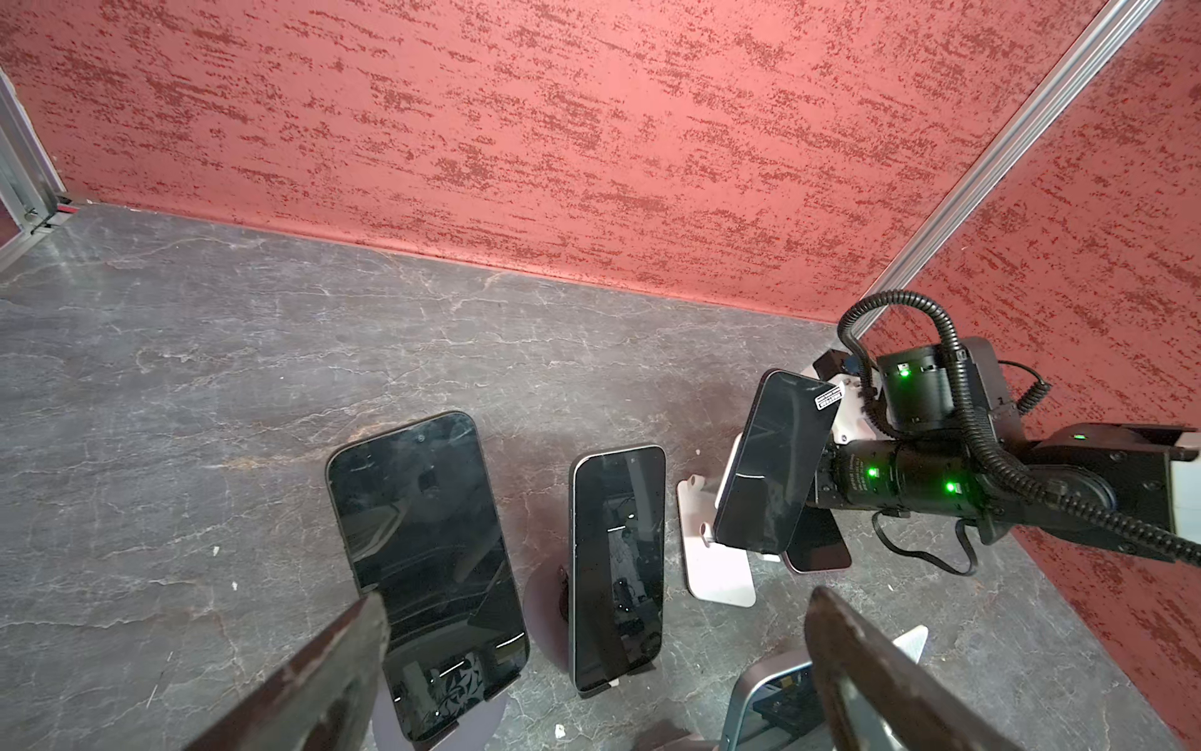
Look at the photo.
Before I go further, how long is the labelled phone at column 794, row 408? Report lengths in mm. 146
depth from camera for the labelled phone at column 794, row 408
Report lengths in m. 0.340
